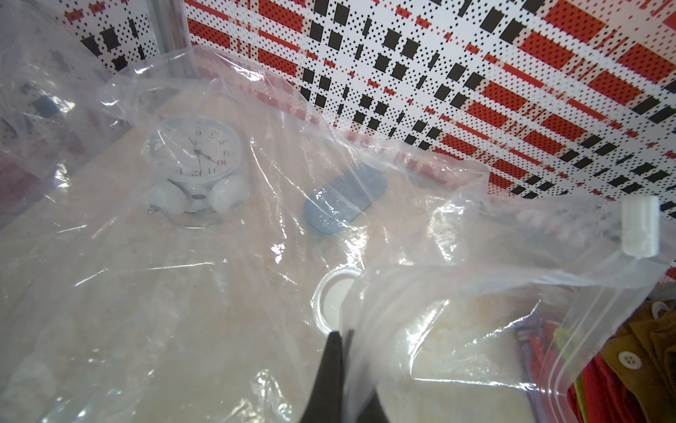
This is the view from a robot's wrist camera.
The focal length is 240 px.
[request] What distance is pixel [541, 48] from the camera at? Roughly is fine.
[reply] Roughly 32 cm.
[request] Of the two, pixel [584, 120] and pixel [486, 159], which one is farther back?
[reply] Pixel [486, 159].
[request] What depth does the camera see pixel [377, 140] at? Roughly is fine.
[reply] Roughly 49 cm.
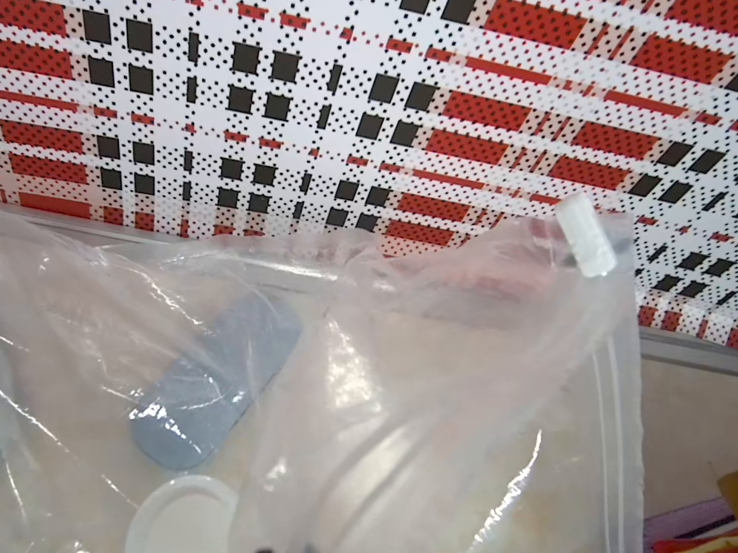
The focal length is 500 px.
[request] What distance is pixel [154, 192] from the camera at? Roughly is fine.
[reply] Roughly 46 cm.
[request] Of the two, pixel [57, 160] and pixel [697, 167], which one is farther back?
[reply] Pixel [697, 167].
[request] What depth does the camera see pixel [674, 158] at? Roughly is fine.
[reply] Roughly 49 cm.
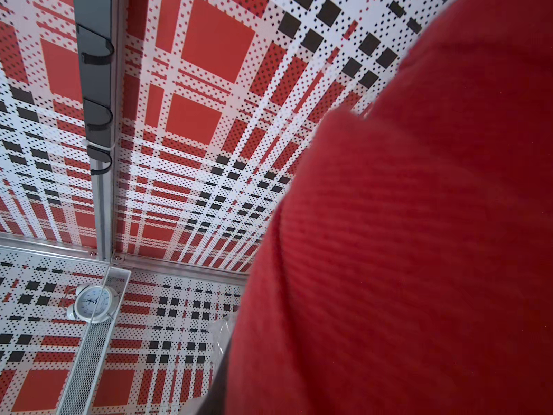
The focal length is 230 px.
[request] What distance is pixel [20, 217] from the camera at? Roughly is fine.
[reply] Roughly 51 cm.
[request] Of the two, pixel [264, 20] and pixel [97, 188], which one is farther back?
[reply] Pixel [97, 188].
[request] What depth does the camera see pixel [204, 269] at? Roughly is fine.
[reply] Roughly 81 cm.
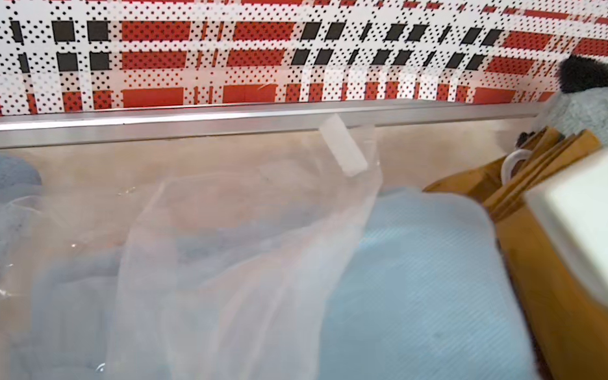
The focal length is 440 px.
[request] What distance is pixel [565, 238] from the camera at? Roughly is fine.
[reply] Roughly 11 cm.
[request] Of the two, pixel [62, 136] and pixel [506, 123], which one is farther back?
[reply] Pixel [506, 123].
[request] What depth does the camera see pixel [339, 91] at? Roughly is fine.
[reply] Roughly 58 cm.
